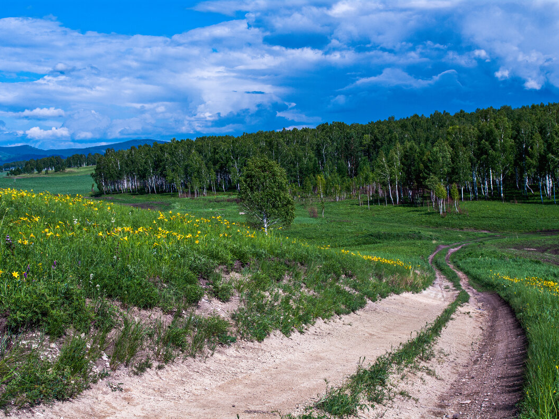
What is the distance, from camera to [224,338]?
696 centimetres

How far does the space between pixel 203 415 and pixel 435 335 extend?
7549mm

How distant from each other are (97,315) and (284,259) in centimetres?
656

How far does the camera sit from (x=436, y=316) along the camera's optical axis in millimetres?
12958

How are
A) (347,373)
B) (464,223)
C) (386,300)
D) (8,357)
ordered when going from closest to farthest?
1. (8,357)
2. (347,373)
3. (386,300)
4. (464,223)

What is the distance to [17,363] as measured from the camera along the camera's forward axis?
4442mm

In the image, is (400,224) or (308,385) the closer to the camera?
(308,385)

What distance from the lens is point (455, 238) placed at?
2140 inches

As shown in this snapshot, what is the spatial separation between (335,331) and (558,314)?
7.05m

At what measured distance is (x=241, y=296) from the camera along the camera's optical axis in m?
8.67

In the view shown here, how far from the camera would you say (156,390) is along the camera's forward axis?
5.19 m

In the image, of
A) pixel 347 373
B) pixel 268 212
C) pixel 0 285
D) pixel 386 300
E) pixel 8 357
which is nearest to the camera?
pixel 8 357

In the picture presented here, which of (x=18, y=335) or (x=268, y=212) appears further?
(x=268, y=212)

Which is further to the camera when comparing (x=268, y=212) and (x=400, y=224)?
(x=400, y=224)

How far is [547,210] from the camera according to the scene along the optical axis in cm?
6936

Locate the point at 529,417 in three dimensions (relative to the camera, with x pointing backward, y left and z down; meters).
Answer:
(-4.66, -3.35, 2.79)

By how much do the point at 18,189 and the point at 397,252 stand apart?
117 feet

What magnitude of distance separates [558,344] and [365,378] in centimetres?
422

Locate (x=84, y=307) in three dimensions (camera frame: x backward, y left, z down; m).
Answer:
(-5.71, 3.15, 1.59)

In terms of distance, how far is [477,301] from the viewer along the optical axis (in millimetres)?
17592

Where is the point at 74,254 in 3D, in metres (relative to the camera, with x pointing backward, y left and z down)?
(-7.02, 4.07, 0.90)

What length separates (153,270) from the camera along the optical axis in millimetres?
7471

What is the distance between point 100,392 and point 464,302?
55.1ft
